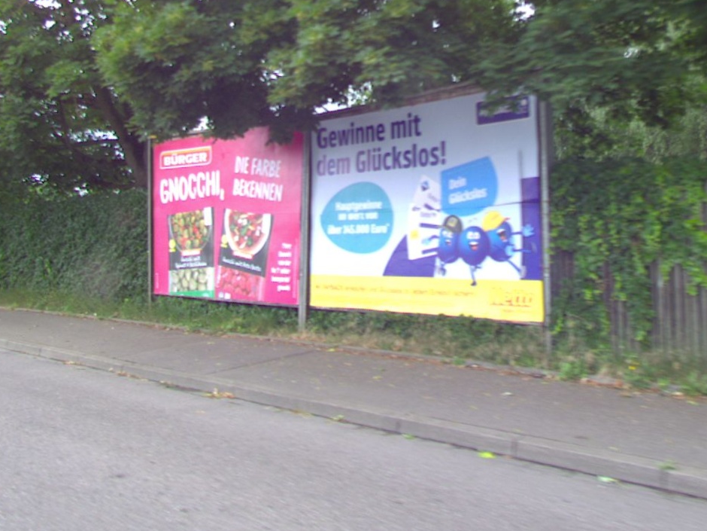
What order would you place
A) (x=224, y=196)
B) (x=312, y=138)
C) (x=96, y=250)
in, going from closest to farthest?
(x=312, y=138)
(x=224, y=196)
(x=96, y=250)

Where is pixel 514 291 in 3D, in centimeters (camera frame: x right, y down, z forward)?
(174, 26, 814)

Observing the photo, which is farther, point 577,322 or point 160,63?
point 160,63

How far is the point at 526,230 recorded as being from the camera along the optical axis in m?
8.00

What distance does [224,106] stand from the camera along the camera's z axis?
892 centimetres

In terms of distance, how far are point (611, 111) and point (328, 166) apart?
4050mm

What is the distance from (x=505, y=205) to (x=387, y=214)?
5.61 feet

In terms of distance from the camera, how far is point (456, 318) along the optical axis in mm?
8572

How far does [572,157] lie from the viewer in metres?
7.76

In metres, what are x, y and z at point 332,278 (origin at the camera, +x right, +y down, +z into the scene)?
(-0.28, 0.16, 10.04)

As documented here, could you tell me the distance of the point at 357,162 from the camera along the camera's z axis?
976 centimetres

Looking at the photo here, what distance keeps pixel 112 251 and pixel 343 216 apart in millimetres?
5738

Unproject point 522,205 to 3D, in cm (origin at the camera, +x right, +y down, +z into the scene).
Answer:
(182, -63, 807)

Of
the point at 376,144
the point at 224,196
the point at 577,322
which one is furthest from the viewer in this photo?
the point at 224,196

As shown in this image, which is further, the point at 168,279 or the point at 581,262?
the point at 168,279

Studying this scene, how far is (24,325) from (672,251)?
10.3 m

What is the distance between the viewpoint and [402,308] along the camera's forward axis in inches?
362

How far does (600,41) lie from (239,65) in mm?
3721

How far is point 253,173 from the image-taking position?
1112cm

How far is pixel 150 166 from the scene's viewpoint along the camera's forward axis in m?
15.2

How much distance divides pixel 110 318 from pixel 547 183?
7951 mm

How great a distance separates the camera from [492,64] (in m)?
6.84

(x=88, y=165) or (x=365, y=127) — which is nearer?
(x=365, y=127)
